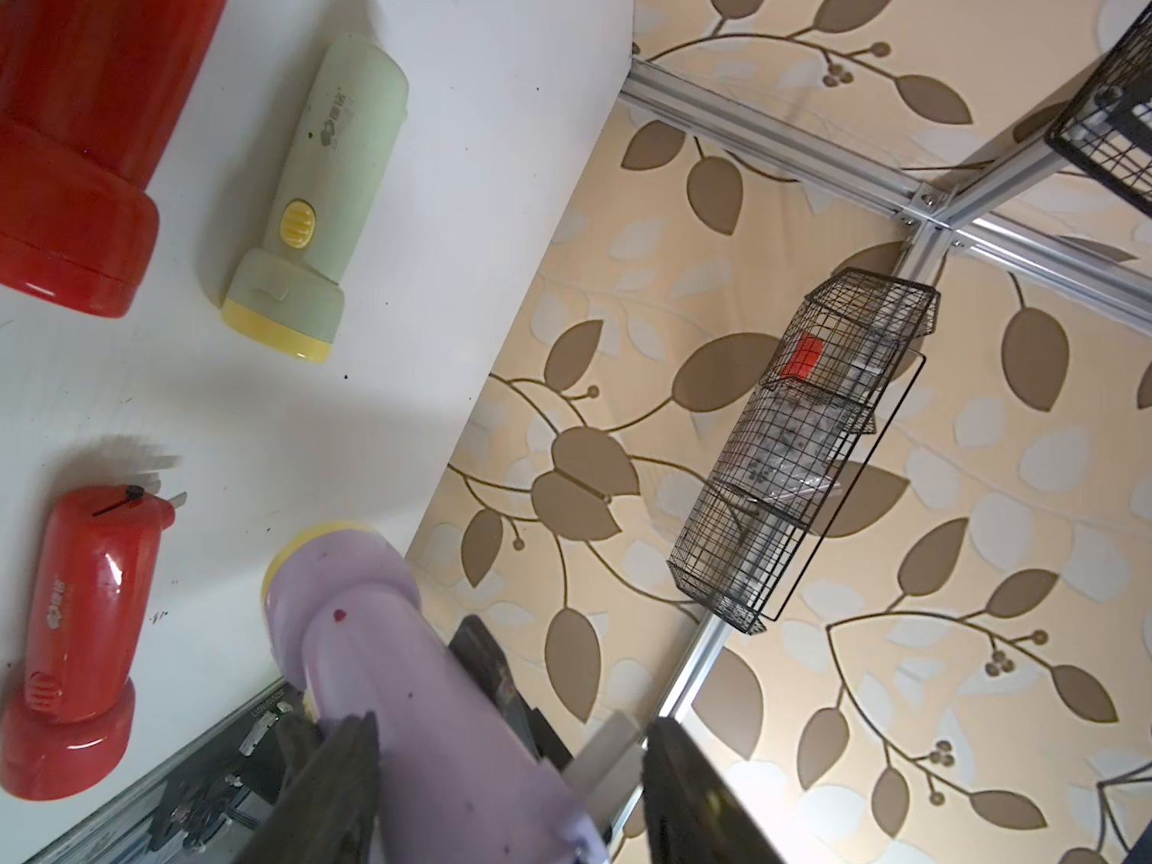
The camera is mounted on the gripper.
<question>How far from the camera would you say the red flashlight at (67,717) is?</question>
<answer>I'd estimate 20.6 cm.</answer>
